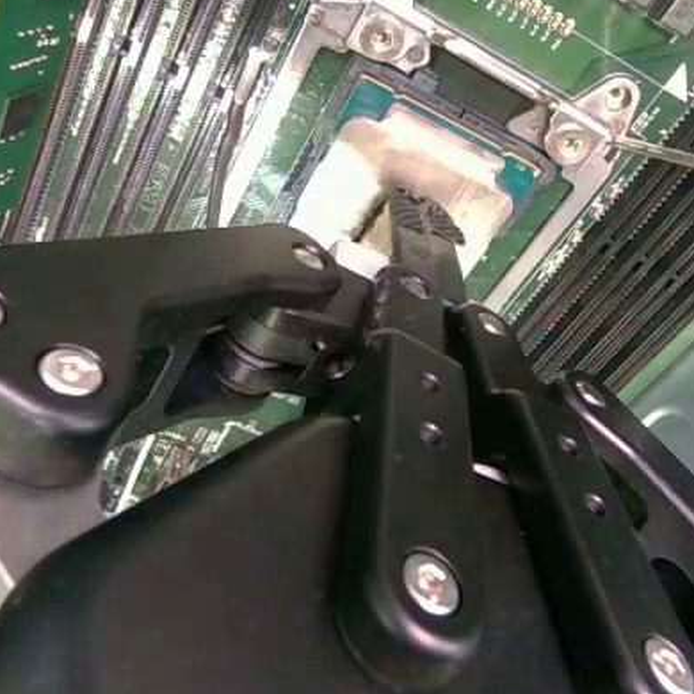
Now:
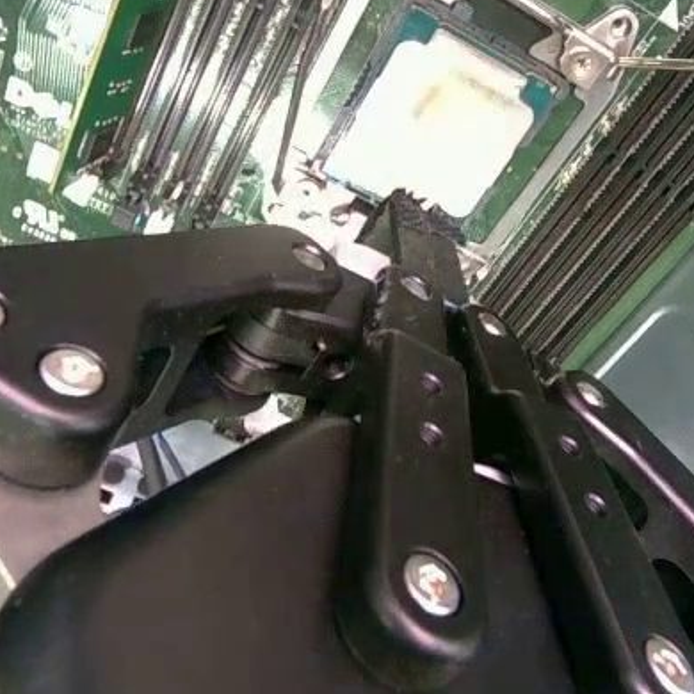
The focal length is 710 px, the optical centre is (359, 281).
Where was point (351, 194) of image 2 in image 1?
hidden
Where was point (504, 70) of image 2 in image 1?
[476, 150]
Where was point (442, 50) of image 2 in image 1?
[400, 128]
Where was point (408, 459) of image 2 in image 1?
on the gripper
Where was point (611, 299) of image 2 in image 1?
hidden
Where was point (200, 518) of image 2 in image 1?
on the gripper
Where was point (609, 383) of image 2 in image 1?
hidden
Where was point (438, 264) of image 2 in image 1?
on the gripper
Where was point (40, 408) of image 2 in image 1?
on the gripper
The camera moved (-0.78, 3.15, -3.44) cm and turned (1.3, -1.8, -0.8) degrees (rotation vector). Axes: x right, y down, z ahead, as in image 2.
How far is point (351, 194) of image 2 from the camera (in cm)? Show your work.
In image 1: hidden, so can't triangulate
Depth by eye ≈ 20.9 cm
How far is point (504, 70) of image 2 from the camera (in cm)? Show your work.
In image 1: (476, 150)
Lens distortion: small
Without the rotation = (476, 150) rotated by (-1.3, 1.8, 0.8) degrees = (500, 168)
Shift in y = 168 − 70 = 98 px
Pixels from centre = 168 − 281 = -113 px
Depth = (focal length × move down − pixels from centre × move ahead) ÷ shift = (710 × 3.15 − (-113) × (-3.44)) ÷ 98 = (2236.5 − 388.72) ÷ 98 = 1847.78 ÷ 98 = 18.9 cm
